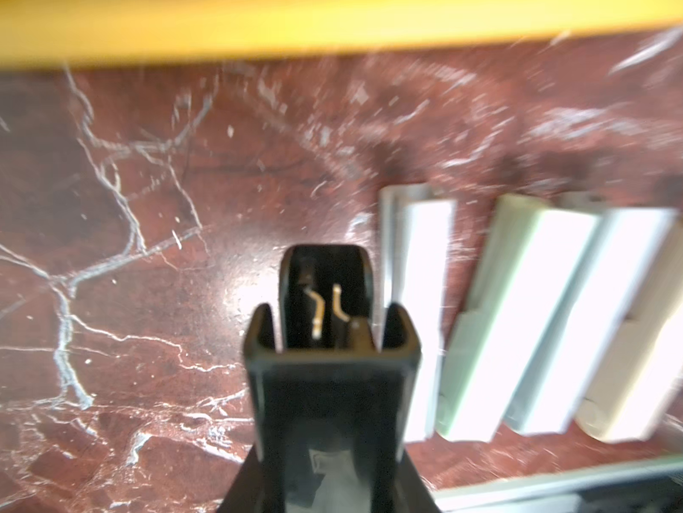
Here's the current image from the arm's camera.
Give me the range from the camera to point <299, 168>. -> approx. 5.5 inches
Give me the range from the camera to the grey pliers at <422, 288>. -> approx. 5.2 inches
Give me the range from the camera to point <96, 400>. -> approx. 6.6 inches
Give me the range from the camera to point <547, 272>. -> approx. 5.5 inches
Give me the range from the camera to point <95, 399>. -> approx. 6.6 inches
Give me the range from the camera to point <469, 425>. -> approx. 6.8 inches
